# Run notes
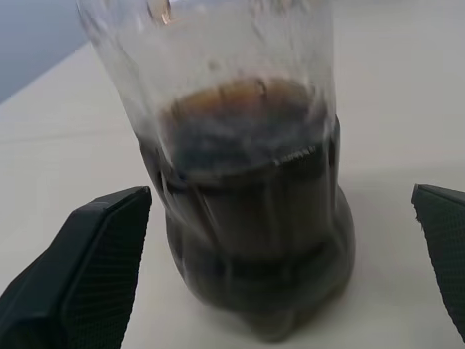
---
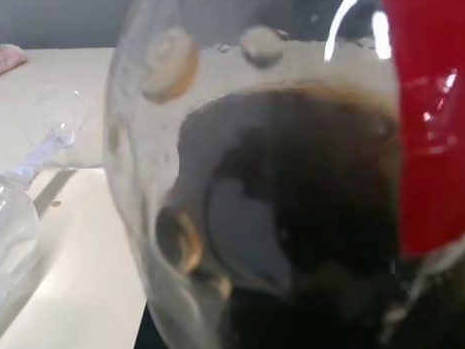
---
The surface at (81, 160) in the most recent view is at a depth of 32.0 cm.
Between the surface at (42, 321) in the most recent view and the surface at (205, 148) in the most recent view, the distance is 13.6 cm.
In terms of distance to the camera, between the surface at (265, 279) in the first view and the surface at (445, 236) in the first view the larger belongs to the surface at (265, 279) in the first view.
